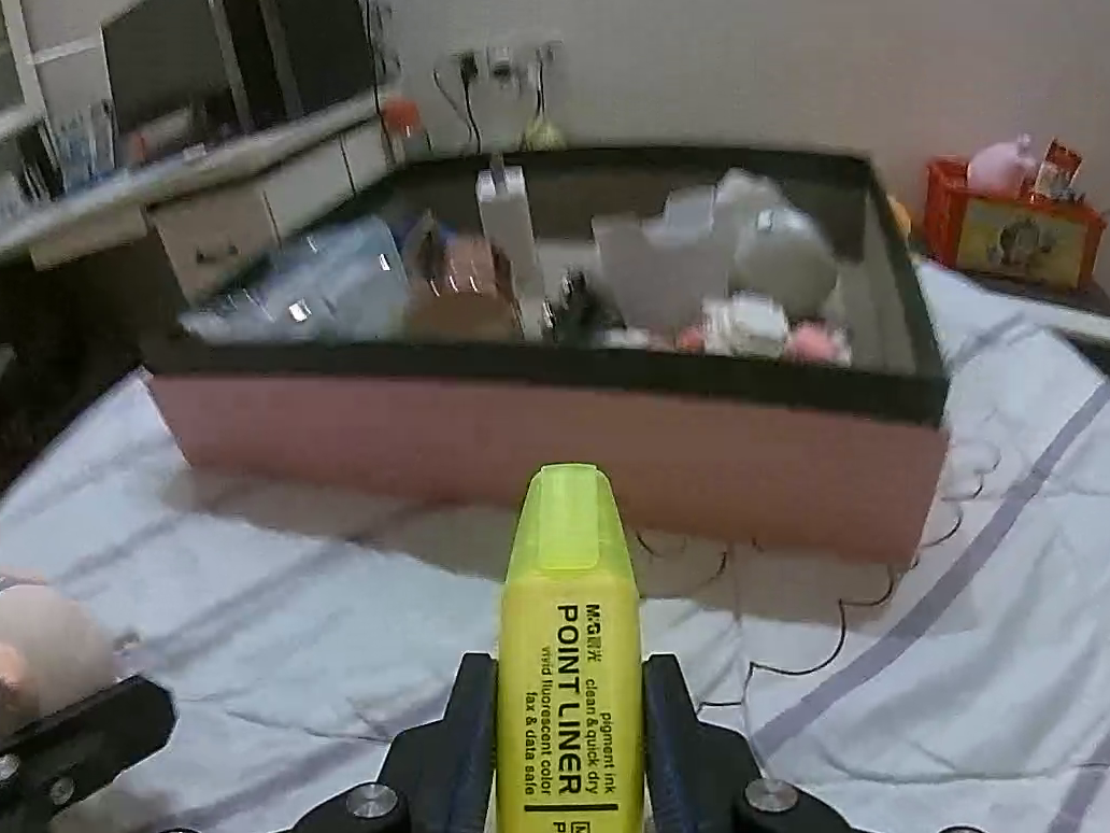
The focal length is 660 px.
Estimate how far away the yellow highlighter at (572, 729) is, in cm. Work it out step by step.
Real size ≈ 2.3 cm
Endpoints: (497, 729), (641, 729)
Size in pixels = 641 - 497 = 144 px
Depth = focal length * real size / size in pixels = 660 * 2.3 / 144 = 10.5 cm
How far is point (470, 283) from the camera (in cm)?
23.2
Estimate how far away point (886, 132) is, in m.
0.995
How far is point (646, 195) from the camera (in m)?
0.329
